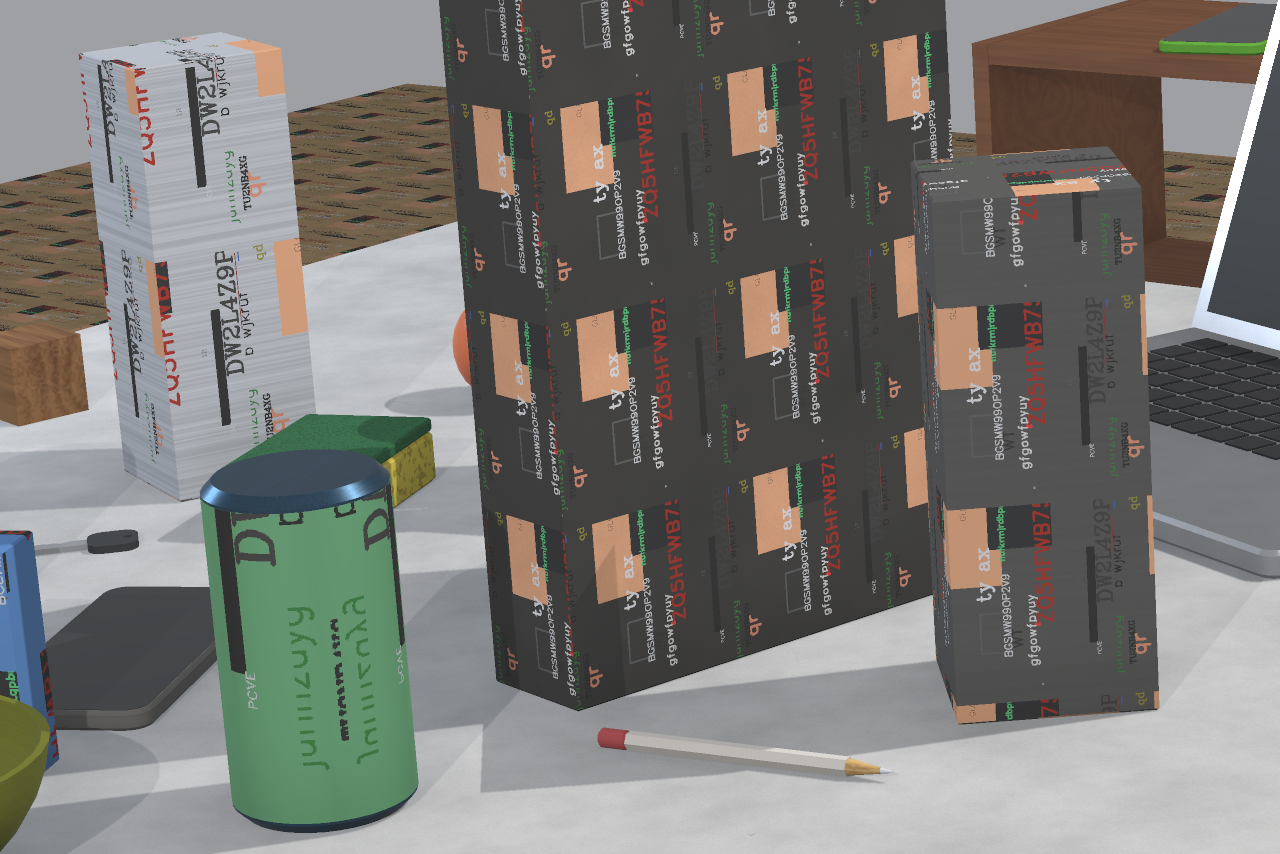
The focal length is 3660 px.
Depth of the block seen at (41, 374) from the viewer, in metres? 1.85 meters
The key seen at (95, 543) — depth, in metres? 1.62 meters
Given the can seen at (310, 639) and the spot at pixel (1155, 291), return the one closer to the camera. the can seen at (310, 639)
